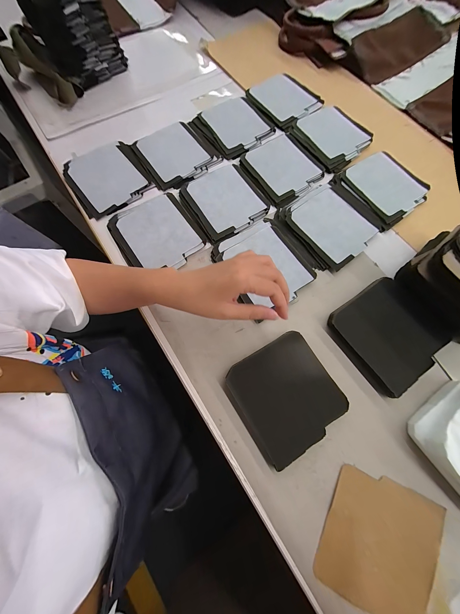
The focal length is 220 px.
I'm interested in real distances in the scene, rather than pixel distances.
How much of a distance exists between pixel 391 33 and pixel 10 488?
106.7 cm

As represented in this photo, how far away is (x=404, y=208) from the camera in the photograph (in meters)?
0.405

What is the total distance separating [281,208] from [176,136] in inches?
10.50

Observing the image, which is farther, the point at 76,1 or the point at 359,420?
the point at 76,1

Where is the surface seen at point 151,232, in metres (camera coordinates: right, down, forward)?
(-0.138, -0.132, 0.390)

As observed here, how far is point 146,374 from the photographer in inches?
16.00

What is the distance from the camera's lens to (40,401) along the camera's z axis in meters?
0.203

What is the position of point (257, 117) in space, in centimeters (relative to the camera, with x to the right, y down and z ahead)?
(5.9, -41.0, 47.9)

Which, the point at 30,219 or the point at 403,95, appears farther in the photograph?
the point at 30,219

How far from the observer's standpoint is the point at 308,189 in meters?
0.428

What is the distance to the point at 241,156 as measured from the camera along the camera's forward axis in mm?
454

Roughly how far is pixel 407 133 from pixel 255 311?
560 mm

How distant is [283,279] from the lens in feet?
0.889

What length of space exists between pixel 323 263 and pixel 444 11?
0.787 meters

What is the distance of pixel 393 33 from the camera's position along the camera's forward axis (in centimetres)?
55.0

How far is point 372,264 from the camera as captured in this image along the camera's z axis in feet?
1.251

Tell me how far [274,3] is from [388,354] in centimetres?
99.3

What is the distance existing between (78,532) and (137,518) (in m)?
0.085

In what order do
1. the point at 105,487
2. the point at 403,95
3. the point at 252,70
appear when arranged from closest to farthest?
1. the point at 105,487
2. the point at 403,95
3. the point at 252,70

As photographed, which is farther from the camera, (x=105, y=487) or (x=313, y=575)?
(x=313, y=575)

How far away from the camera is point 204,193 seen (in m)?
0.416

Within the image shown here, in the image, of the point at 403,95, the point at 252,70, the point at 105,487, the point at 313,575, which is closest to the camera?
the point at 105,487

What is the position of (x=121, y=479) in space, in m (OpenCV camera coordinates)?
(-0.110, 0.175, 0.224)
